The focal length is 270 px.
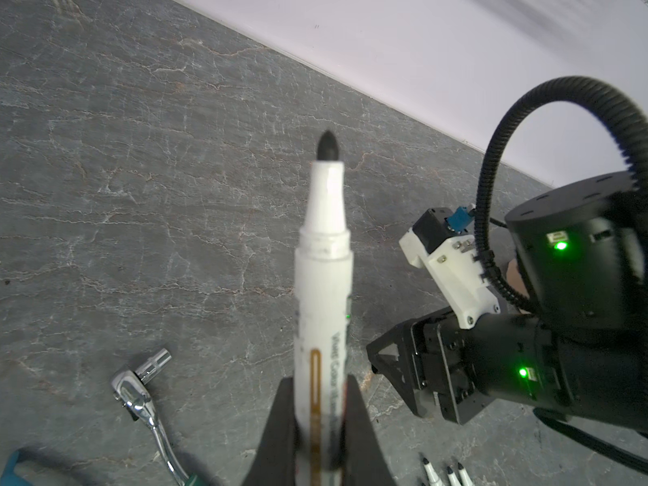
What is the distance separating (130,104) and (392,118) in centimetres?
40.0

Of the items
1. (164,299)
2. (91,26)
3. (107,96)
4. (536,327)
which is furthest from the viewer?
(91,26)

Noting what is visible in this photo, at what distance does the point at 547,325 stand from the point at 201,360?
0.825 ft

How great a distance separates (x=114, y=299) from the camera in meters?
0.23

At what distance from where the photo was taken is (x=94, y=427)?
7.61 inches

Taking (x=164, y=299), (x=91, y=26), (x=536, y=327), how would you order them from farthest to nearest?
(x=91, y=26) → (x=164, y=299) → (x=536, y=327)

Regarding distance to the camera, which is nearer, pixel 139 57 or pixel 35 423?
pixel 35 423

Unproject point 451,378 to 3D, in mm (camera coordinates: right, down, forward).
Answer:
(90, 90, 199)

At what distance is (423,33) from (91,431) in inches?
23.69

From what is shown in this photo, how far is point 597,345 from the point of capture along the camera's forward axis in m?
0.15

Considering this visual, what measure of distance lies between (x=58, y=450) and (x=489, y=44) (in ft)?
2.22

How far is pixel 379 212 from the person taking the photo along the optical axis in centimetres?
39.3

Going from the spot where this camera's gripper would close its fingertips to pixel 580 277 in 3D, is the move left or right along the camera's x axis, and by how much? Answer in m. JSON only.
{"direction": "right", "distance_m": 0.126}

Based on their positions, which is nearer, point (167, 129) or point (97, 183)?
point (97, 183)

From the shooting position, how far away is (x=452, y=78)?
48.9 cm

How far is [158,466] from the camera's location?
7.87 inches

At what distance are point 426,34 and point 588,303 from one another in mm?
457

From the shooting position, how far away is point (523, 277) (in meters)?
0.16

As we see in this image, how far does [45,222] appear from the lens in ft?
0.75

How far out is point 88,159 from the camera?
0.26 meters

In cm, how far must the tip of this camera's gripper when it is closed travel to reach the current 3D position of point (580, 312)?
13.9

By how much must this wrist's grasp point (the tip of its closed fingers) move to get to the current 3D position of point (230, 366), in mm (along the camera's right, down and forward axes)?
(-80, 54, 149)

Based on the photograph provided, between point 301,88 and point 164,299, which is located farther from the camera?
point 301,88

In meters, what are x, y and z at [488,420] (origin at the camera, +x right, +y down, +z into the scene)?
(0.191, 0.194, 0.333)

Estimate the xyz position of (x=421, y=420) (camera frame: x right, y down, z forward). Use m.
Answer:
(0.102, 0.176, 0.298)

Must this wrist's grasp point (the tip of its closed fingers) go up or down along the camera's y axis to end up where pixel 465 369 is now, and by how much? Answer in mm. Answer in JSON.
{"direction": "down", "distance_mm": 38}

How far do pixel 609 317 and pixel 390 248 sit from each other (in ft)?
0.81
